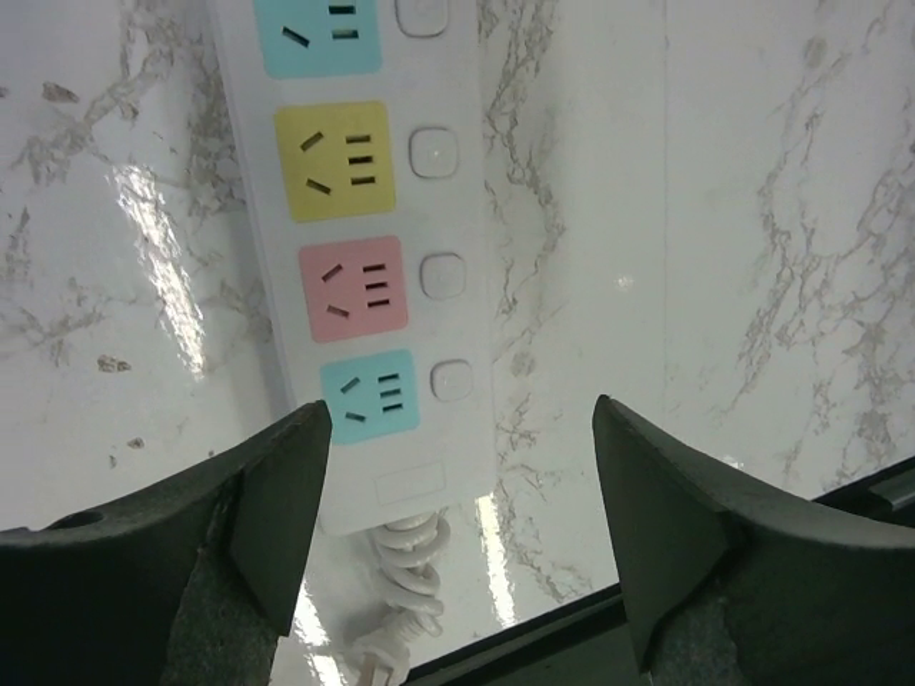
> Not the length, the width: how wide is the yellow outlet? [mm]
33
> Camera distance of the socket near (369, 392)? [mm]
207
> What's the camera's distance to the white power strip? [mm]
169
